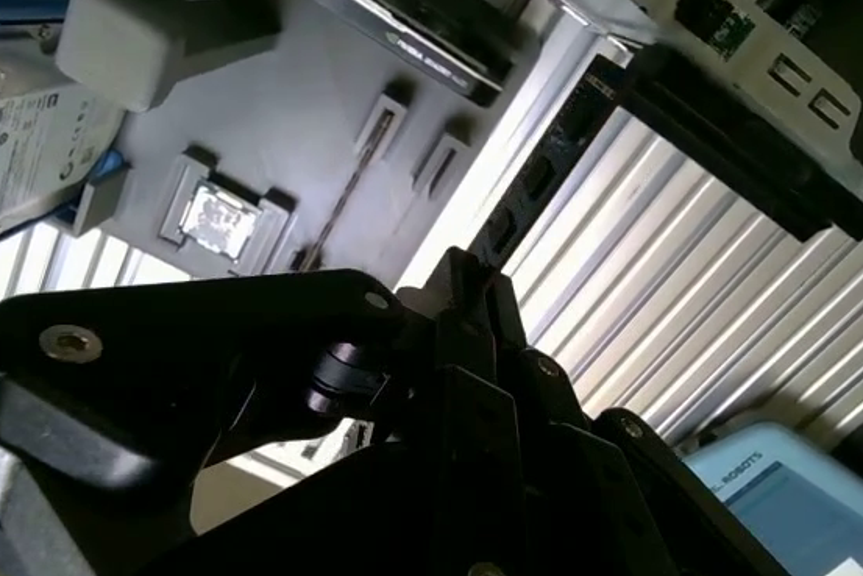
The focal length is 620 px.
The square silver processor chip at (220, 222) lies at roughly 34 centimeters from the camera.
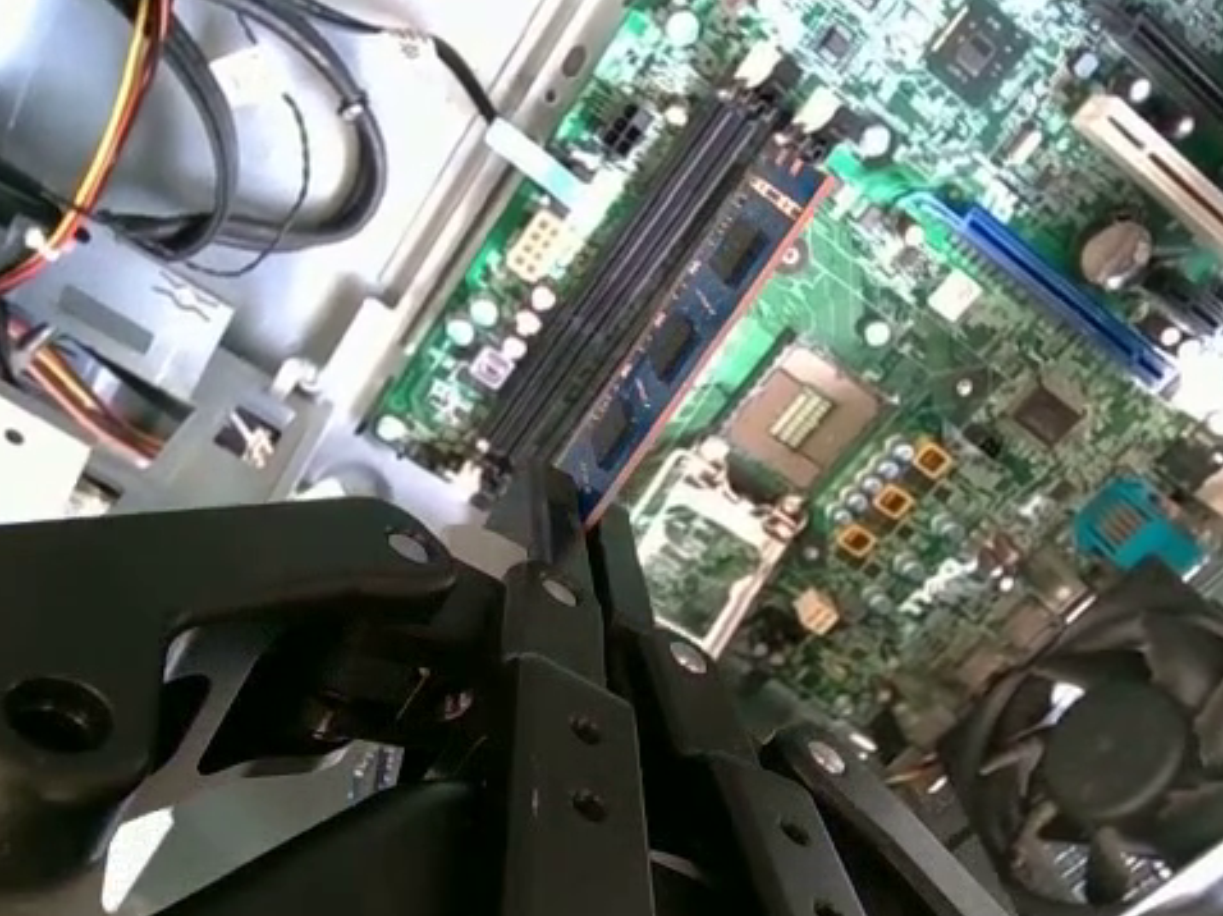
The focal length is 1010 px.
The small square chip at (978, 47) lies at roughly 28 centimeters from the camera.
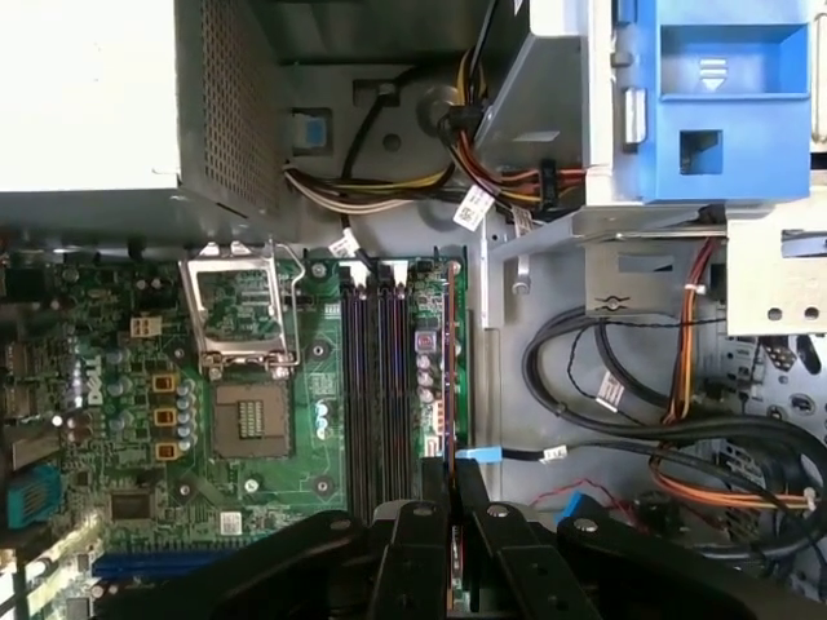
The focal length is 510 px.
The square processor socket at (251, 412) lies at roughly 28 centimeters from the camera.
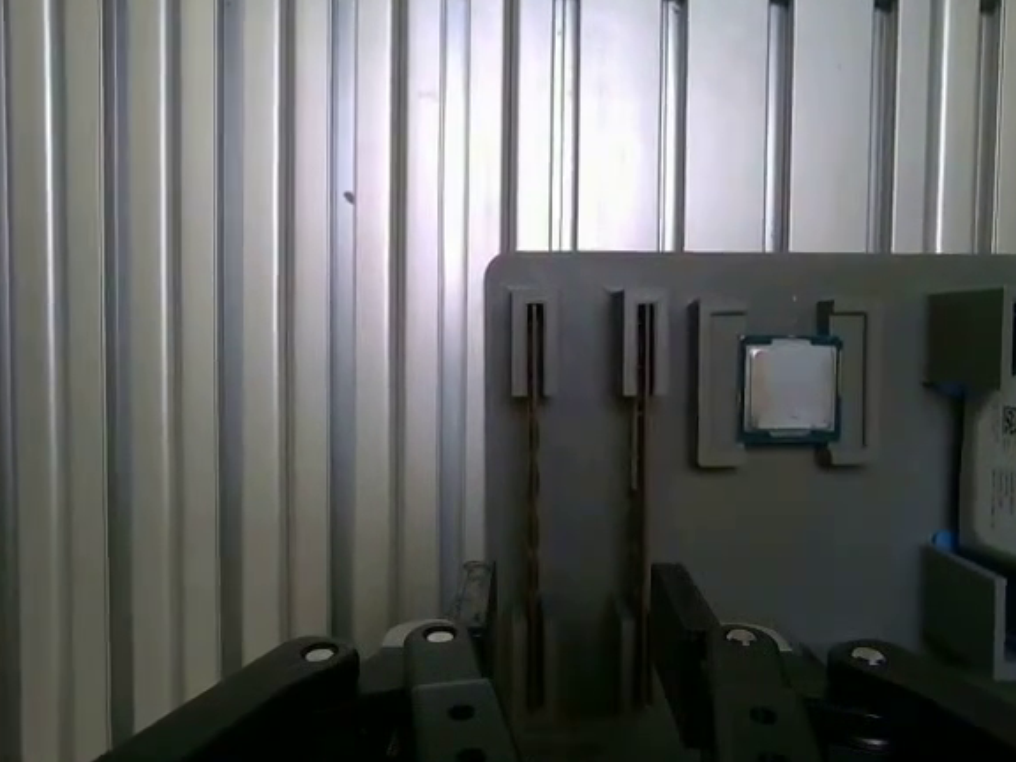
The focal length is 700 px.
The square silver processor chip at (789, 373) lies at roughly 24 centimeters from the camera.
